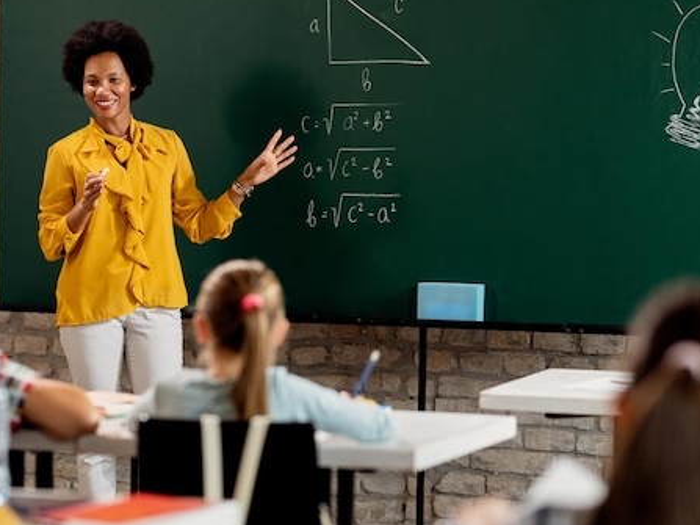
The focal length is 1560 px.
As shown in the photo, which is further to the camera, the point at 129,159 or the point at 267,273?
the point at 129,159

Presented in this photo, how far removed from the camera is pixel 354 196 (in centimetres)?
585

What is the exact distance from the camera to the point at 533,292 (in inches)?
221

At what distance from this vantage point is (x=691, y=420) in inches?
58.6

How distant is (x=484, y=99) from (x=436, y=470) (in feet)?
4.83

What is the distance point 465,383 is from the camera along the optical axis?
5.98 m

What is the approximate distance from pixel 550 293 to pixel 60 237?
1738 millimetres

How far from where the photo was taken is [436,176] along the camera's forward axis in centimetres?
575

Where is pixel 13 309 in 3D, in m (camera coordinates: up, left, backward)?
(-0.18, 1.31, -6.14)

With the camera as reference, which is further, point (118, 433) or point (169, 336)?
point (169, 336)

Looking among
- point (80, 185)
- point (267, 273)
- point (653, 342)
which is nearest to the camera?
point (653, 342)

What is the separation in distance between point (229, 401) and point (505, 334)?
2.95 metres

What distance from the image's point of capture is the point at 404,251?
5.78 m

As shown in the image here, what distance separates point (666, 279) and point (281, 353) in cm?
159

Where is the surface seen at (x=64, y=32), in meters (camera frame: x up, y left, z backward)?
(0.90, 1.11, -6.14)

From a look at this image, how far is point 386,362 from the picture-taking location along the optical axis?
6.09 m

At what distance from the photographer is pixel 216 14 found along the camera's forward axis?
6008mm

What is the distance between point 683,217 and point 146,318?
1913 millimetres

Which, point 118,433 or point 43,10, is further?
point 43,10

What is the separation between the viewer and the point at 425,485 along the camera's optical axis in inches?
239

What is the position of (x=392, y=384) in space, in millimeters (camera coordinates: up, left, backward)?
(-476, -165, -6082)

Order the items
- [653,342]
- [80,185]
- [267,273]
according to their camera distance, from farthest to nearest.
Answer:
1. [80,185]
2. [267,273]
3. [653,342]

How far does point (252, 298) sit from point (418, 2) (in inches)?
114
